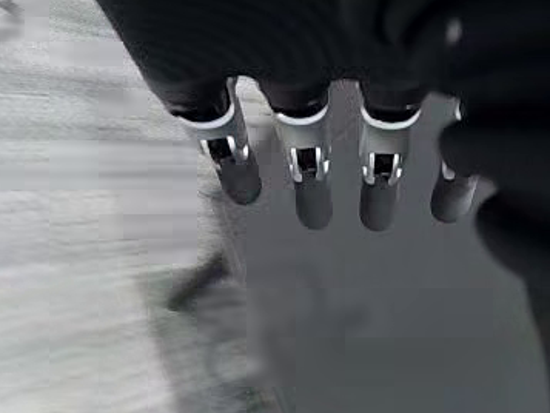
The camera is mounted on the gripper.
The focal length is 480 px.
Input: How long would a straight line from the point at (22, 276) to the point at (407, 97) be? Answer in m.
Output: 0.604 meters
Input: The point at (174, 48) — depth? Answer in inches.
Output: 3.4 inches
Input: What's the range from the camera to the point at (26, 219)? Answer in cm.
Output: 65.3 centimeters
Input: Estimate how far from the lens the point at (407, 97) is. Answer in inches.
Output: 5.0 inches
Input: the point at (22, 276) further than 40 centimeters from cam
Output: yes
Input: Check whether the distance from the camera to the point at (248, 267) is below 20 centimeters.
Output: no
